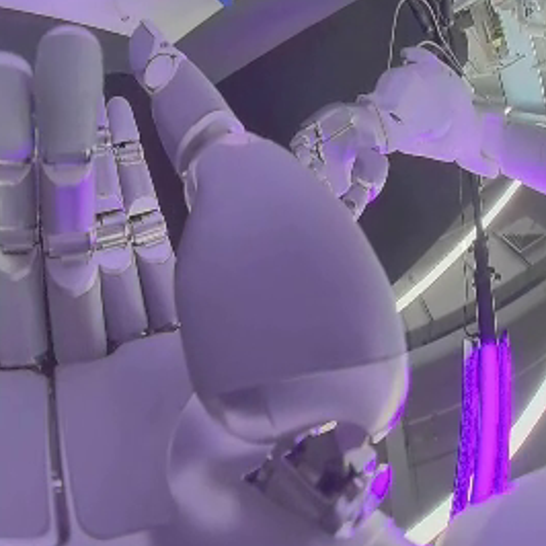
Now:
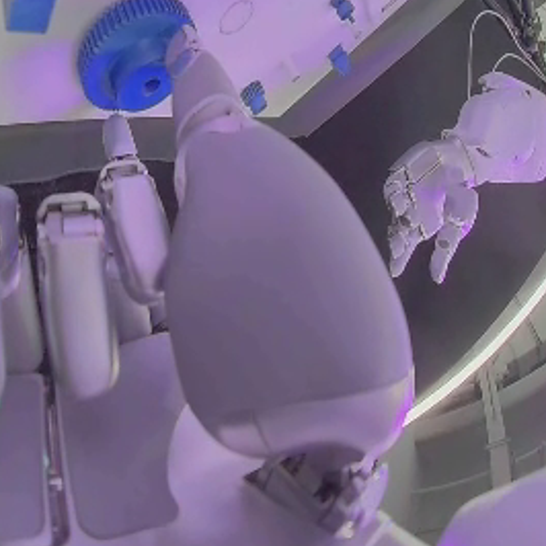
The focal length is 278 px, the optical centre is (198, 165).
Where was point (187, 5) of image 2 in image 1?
out of view
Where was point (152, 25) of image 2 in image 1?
out of view
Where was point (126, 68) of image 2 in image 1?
out of view
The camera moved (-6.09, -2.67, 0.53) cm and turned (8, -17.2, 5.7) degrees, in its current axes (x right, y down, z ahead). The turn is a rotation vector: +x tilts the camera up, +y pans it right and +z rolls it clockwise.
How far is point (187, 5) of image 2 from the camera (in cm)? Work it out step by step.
Same point in image 1: out of view, so can't triangulate
Depth by eye ≈ 12.8 cm
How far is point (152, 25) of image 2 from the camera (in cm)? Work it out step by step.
Same point in image 1: out of view, so can't triangulate
Depth by eye ≈ 11.0 cm
